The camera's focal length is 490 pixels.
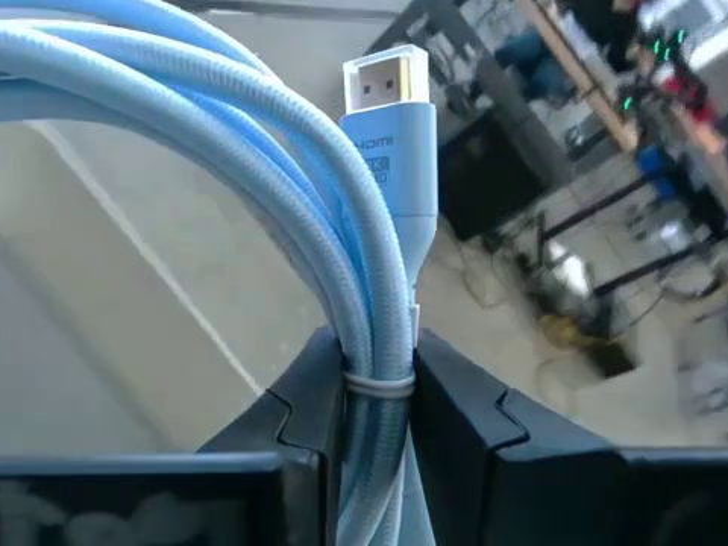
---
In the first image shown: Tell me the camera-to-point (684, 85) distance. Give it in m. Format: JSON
{"answer_m": 2.88}
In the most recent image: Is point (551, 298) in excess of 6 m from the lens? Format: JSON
{"answer": false}
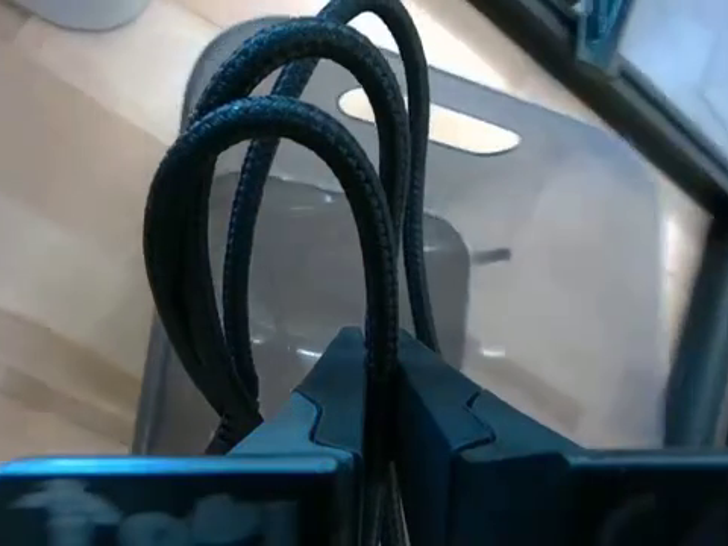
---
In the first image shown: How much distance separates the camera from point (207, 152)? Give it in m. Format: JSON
{"answer_m": 0.08}
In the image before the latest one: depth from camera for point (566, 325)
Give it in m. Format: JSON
{"answer_m": 2.77}
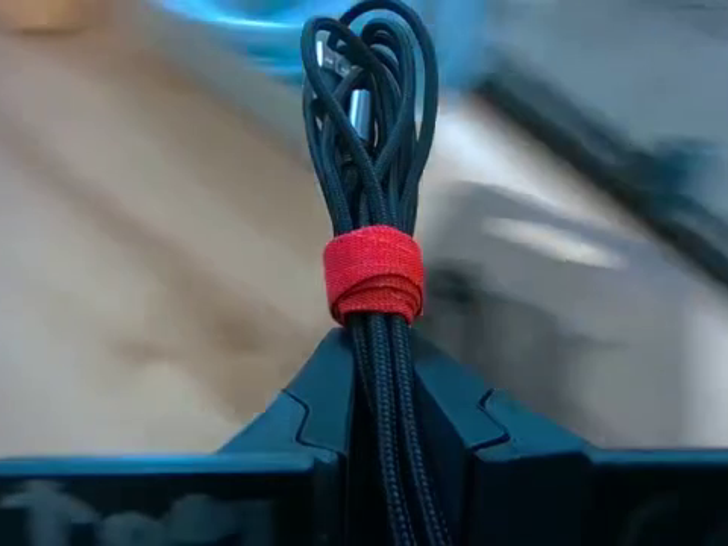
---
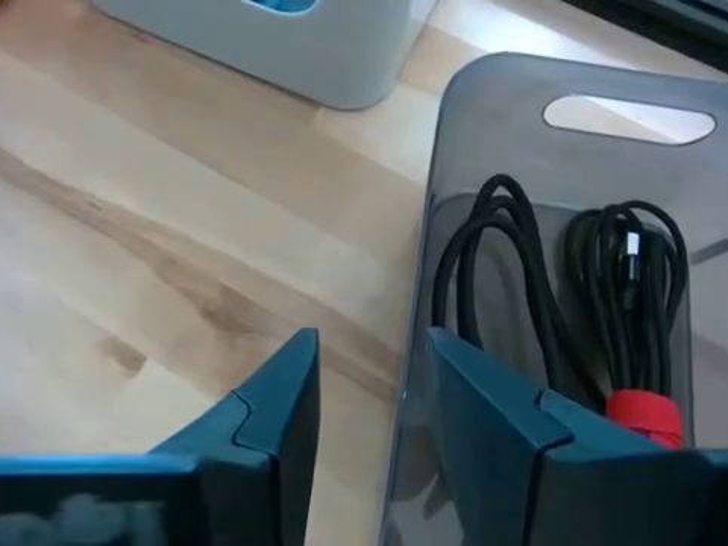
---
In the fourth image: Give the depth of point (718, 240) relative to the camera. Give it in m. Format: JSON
{"answer_m": 0.24}
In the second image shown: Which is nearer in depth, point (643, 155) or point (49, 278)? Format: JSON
{"answer": "point (49, 278)"}
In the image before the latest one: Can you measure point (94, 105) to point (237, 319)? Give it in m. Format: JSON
{"answer_m": 0.16}
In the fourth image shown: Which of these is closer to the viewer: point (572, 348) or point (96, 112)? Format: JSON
{"answer": "point (572, 348)"}
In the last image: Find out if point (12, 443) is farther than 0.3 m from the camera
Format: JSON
{"answer": false}
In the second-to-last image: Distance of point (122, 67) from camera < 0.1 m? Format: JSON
{"answer": false}
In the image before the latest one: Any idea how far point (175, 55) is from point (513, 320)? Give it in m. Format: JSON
{"answer_m": 0.27}
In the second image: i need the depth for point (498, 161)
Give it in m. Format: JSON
{"answer_m": 0.23}
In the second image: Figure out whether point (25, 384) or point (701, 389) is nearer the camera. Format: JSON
{"answer": "point (25, 384)"}
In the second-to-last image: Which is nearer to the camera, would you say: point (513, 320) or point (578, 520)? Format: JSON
{"answer": "point (578, 520)"}
